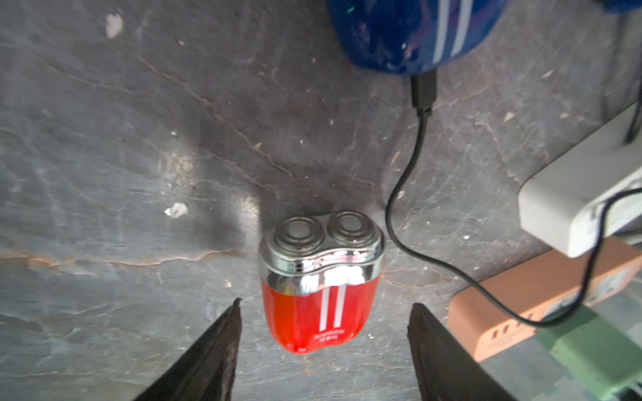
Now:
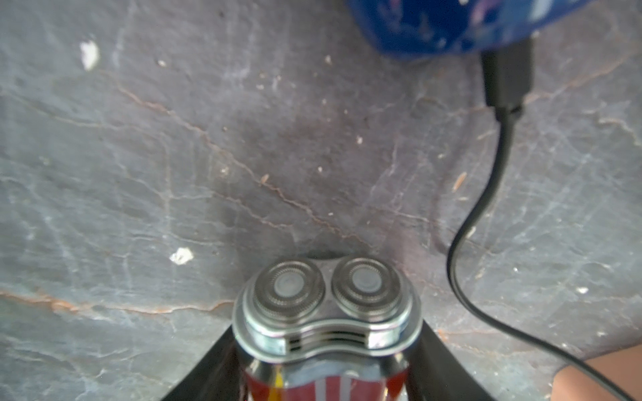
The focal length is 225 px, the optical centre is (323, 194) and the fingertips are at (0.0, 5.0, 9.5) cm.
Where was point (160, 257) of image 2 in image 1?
[156, 211]
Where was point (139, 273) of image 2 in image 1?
[132, 227]
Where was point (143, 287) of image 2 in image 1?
[135, 240]
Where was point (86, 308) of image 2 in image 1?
[68, 263]
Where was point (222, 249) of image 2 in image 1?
[215, 204]
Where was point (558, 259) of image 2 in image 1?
[452, 215]
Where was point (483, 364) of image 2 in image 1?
[406, 296]
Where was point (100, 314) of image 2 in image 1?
[82, 269]
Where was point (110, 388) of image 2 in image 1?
[81, 347]
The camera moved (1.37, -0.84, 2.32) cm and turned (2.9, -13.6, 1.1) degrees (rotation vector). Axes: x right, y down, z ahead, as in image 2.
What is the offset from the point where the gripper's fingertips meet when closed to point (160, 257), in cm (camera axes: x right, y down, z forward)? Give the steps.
Same point in image 1: (156, 211)
Lens distortion: small
With the camera's turn undone = (156, 211) rotated by (-2.9, 13.6, -1.1) degrees = (227, 222)
Shift in x = 227 - 160 = 67 px
Pixels from centre = 227 - 323 = -96 px
Depth = (focal length × move right - pixels from centre × move ahead) / shift = (225 × 1.37 - (-96) × 2.32) / 67 = (308.25 - (-222.72)) / 67 = 530.97 / 67 = 7.9 cm
Right of the camera = (x - centre x) × depth / focal length = (160 - 323) × 7.9 / 225 = -5.7 cm
Down from the camera = (y - centre y) × depth / focal length = (257 - 194) × 7.9 / 225 = 2.2 cm
From the fingertips = (right, down, depth) - fingertips = (-5.7, 2.2, 7.9) - (0.0, 5.0, 9.5) = (-5.7, -2.8, -1.6) cm
Between the fingers? no
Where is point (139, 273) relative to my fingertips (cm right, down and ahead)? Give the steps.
Same point in image 1: (132, 227)
Lens distortion: small
With the camera's turn undone = (132, 227) rotated by (-2.9, 13.6, -1.1) degrees = (209, 236)
Shift in x = 209 - 139 = 70 px
Pixels from centre = 209 - 323 = -114 px
Depth = (focal length × move right - pixels from centre × move ahead) / shift = (225 × 1.37 - (-114) × 2.32) / 70 = (308.25 - (-264.48)) / 70 = 572.73 / 70 = 8.2 cm
Right of the camera ≈ -6.7 cm
Down from the camera ≈ 2.7 cm
From the fingertips = (right, down, depth) - fingertips = (-6.7, 2.7, 8.2) - (0.0, 5.0, 9.5) = (-6.7, -2.3, -1.3) cm
Between the fingers? no
